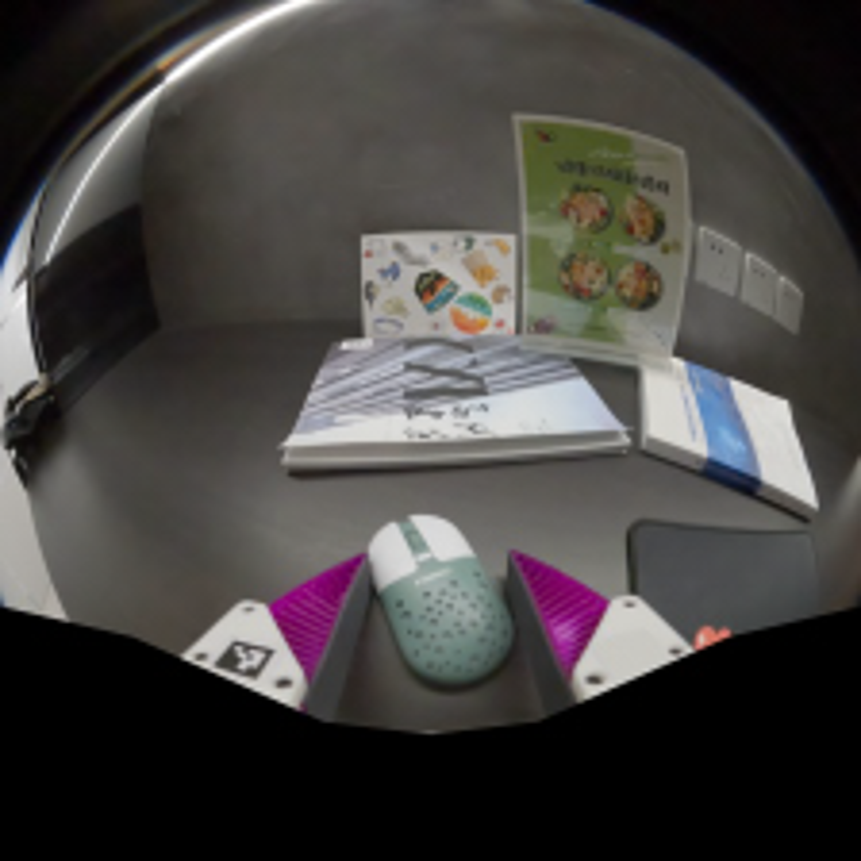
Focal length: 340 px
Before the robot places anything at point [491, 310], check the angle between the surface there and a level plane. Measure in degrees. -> 74
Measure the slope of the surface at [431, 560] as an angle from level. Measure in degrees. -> 5
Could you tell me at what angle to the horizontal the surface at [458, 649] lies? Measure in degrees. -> 29
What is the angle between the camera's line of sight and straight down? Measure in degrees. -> 51
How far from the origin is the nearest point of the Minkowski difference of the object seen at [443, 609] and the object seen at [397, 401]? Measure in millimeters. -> 87
